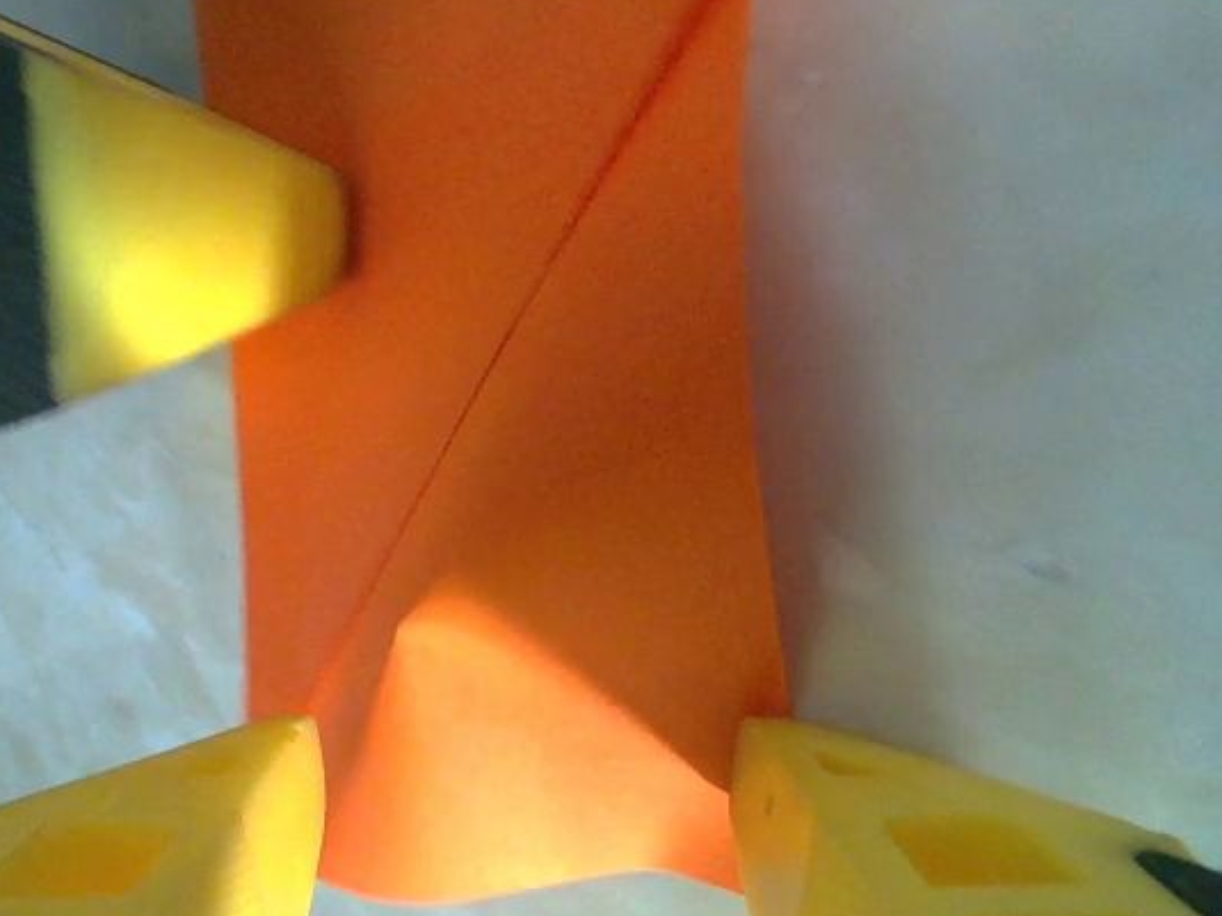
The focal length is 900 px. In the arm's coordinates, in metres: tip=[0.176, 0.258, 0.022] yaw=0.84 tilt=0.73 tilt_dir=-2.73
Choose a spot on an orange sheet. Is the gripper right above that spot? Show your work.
Orange sheet: pixel (512, 601)
Where the gripper would land: (597, 717)
Gap right in the image ≈ -0.011 m
Gap up in the image ≈ 0.011 m
Image right, in the arm's axes = (cos(yaw), sin(yaw)) = (cos(0.84), sin(0.84)) = (0.667, 0.745)
Image up, in the arm's axes = (-sin(yaw), cos(yaw)) = (-0.745, 0.667)
Move = gap right * image right + gap up * image up = -0.011 * (0.667, 0.745) + 0.011 * (-0.745, 0.667) = (-0.016, -0.001) m
New position = tip + move = (0.176, 0.258) + (-0.016, -0.001) = (0.160, 0.257) m
Length of the move = sqrt((-0.016)^2 + (-0.001)^2) = 0.016 m
Lined up (within 0.02 m)? 0.016 < 0.02, so yes
